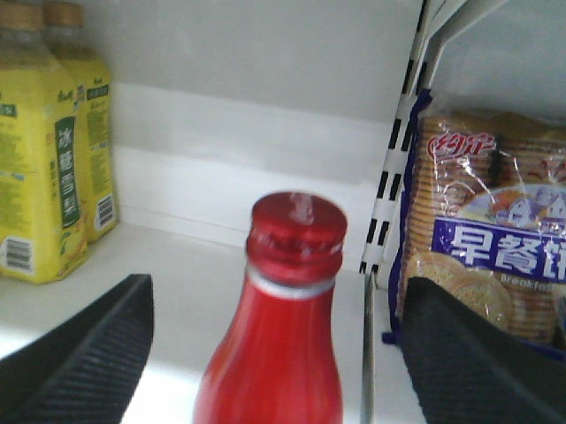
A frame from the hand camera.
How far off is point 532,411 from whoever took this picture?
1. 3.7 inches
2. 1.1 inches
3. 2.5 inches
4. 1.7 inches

3. 2.5 inches

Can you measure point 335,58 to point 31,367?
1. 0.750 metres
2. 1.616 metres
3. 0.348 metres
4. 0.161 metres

3. 0.348 metres

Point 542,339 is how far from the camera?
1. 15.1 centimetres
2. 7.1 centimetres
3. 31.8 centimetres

3. 31.8 centimetres

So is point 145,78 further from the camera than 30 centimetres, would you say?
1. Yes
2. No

1. Yes

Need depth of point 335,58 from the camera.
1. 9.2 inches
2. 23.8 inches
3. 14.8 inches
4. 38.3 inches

3. 14.8 inches

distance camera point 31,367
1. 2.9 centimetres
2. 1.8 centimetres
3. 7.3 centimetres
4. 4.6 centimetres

3. 7.3 centimetres

